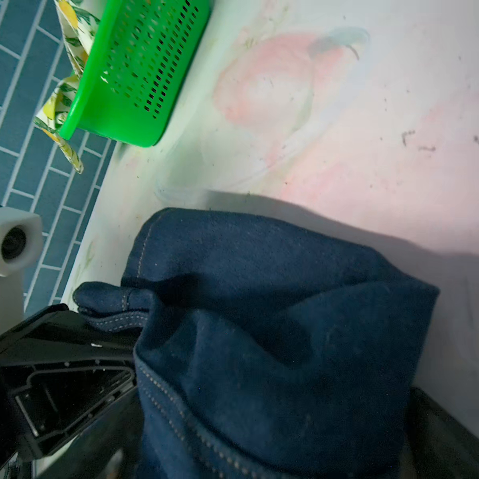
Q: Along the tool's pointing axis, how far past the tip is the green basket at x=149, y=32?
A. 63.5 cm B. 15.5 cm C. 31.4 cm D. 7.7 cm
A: C
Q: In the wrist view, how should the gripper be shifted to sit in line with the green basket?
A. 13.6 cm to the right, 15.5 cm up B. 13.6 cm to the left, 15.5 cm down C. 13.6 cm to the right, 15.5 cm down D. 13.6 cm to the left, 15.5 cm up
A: D
